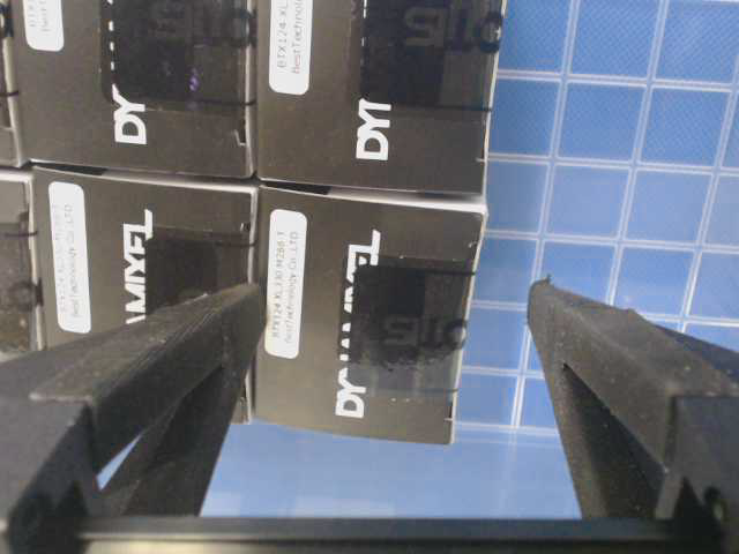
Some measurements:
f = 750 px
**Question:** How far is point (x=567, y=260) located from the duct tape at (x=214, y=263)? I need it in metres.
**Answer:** No duct tape visible

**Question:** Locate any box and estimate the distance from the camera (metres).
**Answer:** (x=364, y=317), 0.165m

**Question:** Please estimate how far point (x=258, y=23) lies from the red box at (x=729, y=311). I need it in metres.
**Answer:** No red box visible

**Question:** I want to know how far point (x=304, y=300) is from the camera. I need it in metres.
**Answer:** Approximately 0.164m

